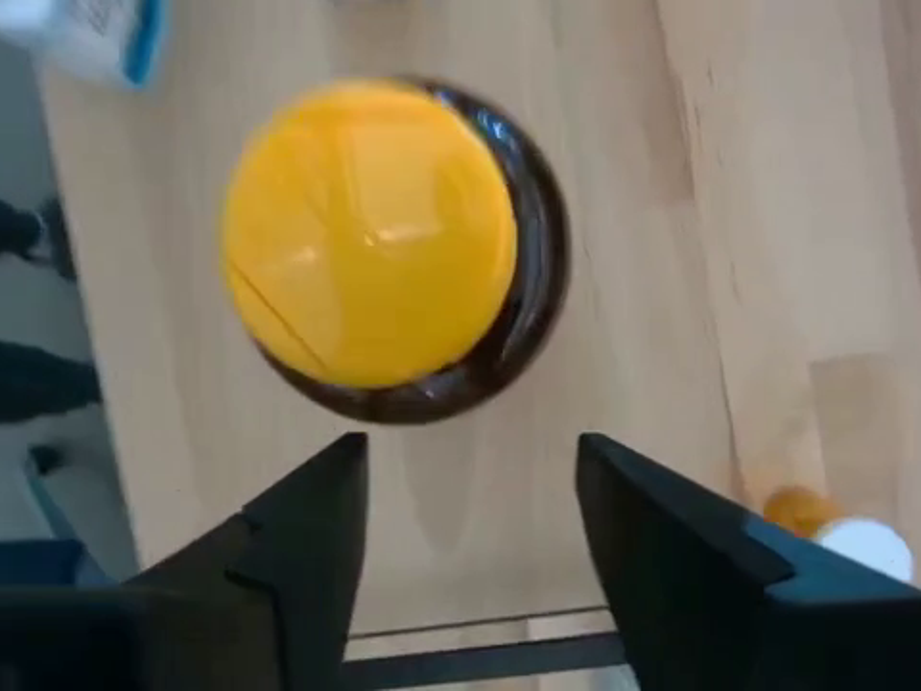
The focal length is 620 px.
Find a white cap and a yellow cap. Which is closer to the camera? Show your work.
White cap: pixel (858, 538), depth: about 29.5 cm
Yellow cap: pixel (369, 219), depth: about 9.0 cm
Compare the depths: 9.0 < 29.5
Closer: yellow cap
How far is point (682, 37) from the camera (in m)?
0.349
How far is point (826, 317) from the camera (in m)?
0.351
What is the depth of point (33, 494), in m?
1.180
